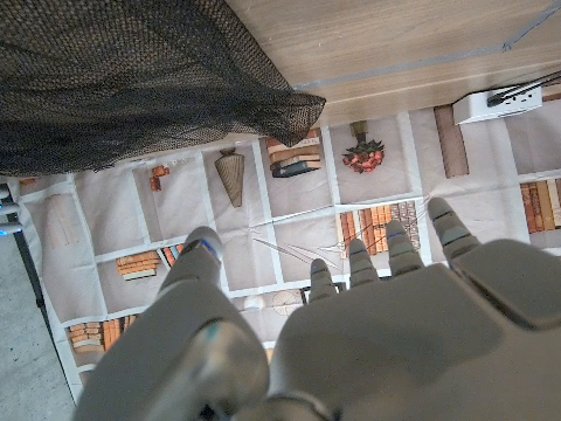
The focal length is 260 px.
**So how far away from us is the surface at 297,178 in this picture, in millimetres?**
631 millimetres.

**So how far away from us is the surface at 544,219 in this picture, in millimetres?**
520 millimetres.

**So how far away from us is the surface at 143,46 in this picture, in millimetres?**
231 millimetres.

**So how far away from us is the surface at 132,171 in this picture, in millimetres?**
726 millimetres.

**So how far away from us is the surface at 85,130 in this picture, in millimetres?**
391 millimetres.

